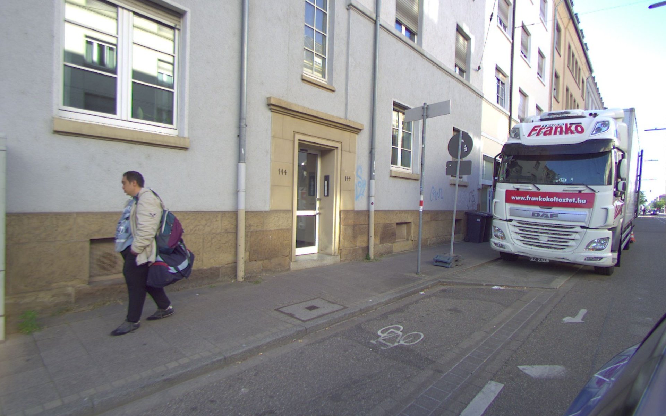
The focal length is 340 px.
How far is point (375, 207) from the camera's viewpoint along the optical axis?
8398 mm

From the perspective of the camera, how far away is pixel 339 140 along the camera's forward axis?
731cm

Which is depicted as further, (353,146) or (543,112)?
(543,112)

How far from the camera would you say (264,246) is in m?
5.94

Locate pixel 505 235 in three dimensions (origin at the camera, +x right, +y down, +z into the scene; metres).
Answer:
(4.29, 0.73, 8.33)

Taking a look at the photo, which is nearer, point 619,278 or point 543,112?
point 619,278

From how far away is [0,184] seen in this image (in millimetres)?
3354

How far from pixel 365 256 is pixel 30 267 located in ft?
19.7

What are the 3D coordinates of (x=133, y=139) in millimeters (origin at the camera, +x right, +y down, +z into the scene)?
(-2483, -790, 4372)

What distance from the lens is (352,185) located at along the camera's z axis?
7673mm

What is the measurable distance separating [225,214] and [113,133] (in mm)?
1832

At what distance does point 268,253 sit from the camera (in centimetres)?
599

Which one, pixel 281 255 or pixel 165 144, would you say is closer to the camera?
pixel 165 144

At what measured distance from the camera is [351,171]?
25.0ft

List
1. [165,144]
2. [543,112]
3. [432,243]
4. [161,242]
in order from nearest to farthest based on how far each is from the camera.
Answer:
[161,242], [165,144], [543,112], [432,243]

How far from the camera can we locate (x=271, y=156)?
603 cm

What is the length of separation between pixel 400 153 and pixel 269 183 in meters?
4.71

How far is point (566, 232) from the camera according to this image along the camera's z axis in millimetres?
7513

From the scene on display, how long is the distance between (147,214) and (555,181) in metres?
7.91

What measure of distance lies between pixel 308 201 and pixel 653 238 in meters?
18.4

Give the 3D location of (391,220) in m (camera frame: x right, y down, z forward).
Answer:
(1.62, 0.41, 8.88)

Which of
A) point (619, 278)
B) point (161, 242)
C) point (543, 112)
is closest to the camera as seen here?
point (161, 242)

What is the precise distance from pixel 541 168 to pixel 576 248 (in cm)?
183
